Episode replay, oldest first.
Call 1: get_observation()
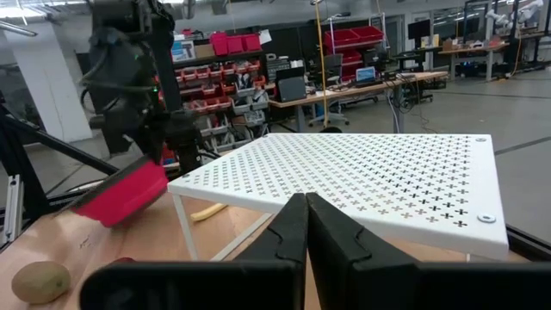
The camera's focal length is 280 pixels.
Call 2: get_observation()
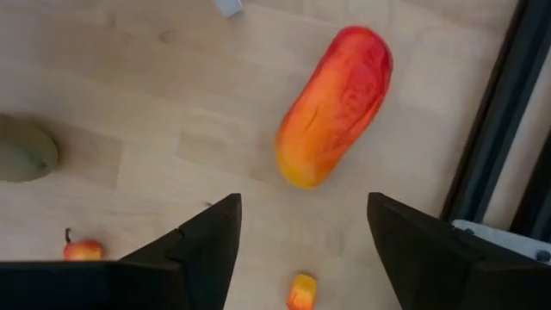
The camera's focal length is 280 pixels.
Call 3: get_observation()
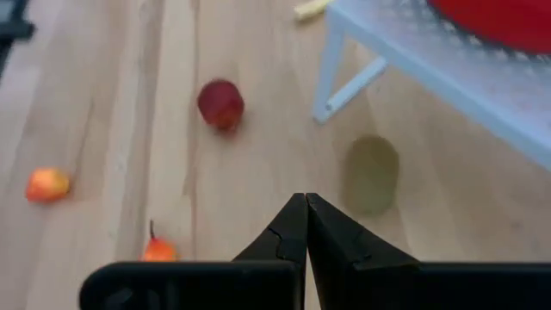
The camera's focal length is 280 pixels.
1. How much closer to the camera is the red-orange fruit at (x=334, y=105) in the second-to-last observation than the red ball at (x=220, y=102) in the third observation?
7.8 cm.
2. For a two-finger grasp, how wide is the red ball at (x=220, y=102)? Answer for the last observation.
4.4 cm.
